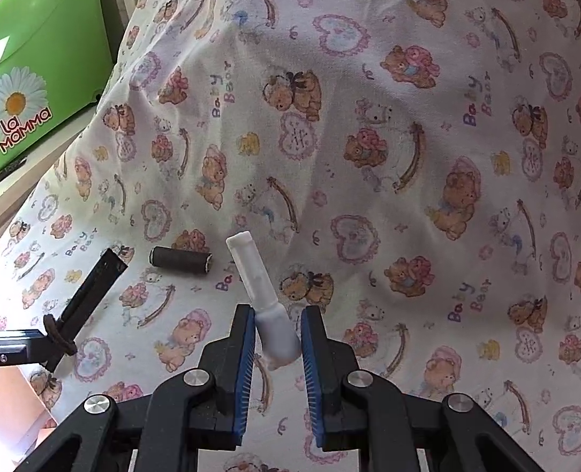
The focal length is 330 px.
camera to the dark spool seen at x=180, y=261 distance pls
roughly 9.4 inches

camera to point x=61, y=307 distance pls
roughly 8.8 inches

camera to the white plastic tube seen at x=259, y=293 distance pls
roughly 4.6 inches

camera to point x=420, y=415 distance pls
roughly 2.7 inches

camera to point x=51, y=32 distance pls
roughly 12.6 inches

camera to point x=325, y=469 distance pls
roughly 5.7 inches

